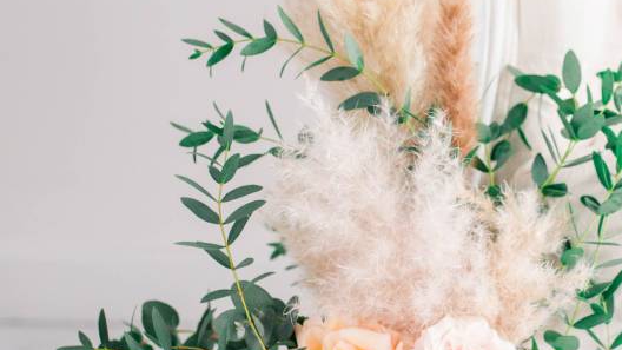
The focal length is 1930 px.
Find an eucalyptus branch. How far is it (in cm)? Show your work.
Pixel: (299, 46)
Edge pixels: (184, 38), (422, 117)
Span in the image = sqrt((422 - 184)^2 + (117 - 38)^2) = 251 px
Actual span ≈ 17.8 cm
Depth = focal length * actual span / span in the image = 1930 * 17.8 / 251 = 136.9 cm
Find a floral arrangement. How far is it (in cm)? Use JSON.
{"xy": [388, 159], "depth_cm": 133.6}
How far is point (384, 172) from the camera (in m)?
1.321
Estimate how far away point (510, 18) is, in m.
1.511
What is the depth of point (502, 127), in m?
1.485
